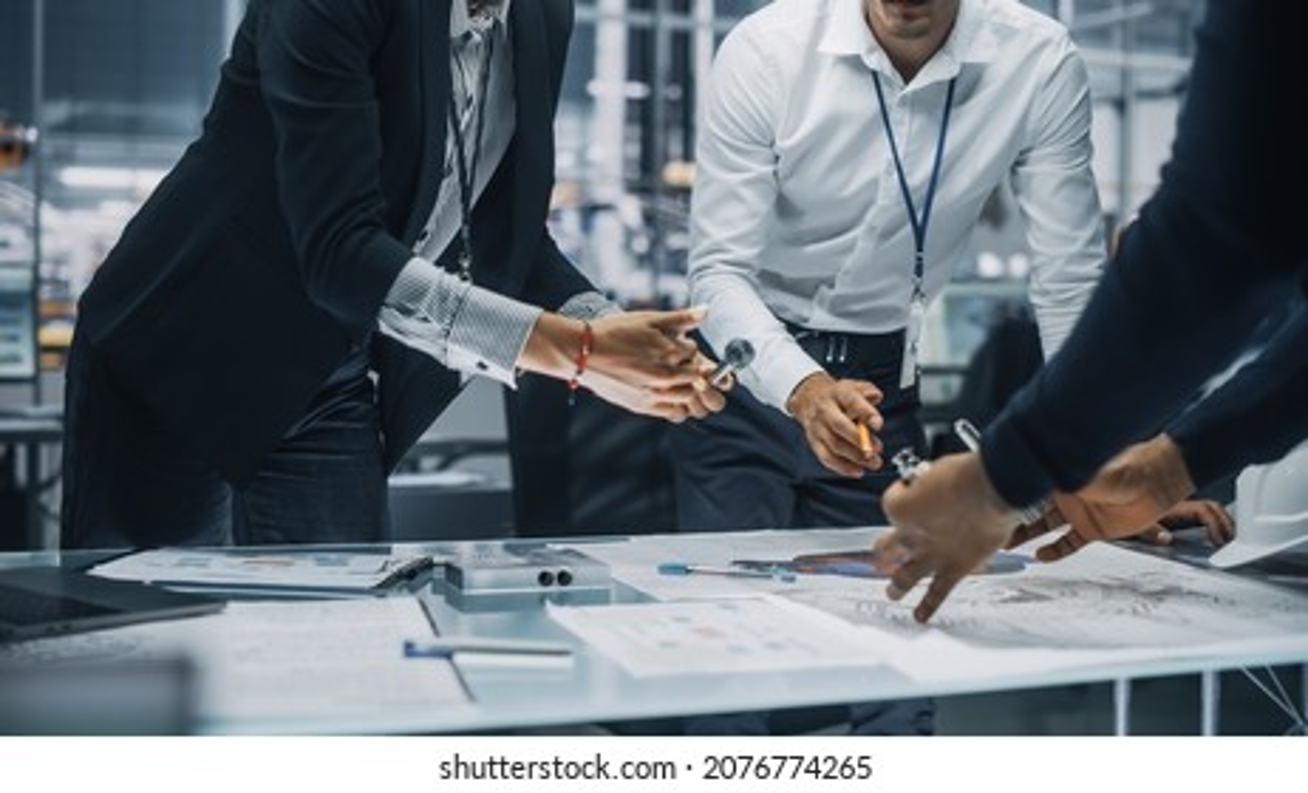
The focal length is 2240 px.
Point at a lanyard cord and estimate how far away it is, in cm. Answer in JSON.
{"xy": [462, 154], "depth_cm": 237.1}
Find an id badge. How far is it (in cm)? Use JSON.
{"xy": [913, 344], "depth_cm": 275.9}
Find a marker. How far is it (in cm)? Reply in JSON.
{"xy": [485, 647], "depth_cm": 174.4}
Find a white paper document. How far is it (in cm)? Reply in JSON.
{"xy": [717, 635], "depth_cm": 182.8}
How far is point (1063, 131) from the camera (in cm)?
274.2
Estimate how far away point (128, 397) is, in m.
2.419
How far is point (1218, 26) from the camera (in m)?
1.647
